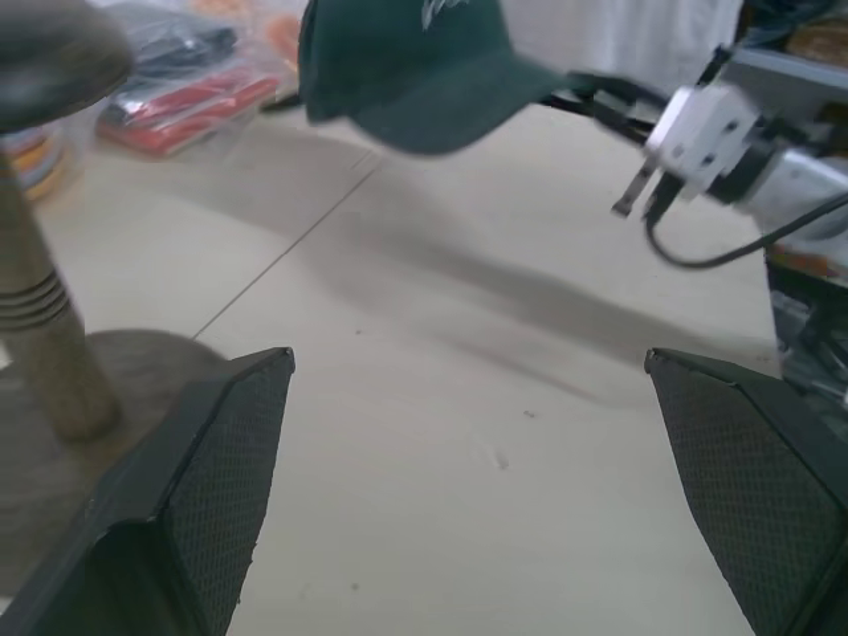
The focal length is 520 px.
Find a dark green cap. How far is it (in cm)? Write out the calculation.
Position in the image: (428, 73)
Endpoints: (301, 77), (566, 77)
Size in pixels = 566 − 301 = 265 px
Actual size ≈ 18.5 cm
Depth = focal length × actual size ÷ size in pixels = 520 × 18.5 ÷ 265 = 36.3 cm
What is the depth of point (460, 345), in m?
0.359
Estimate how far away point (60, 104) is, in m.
0.136
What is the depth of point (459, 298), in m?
0.392
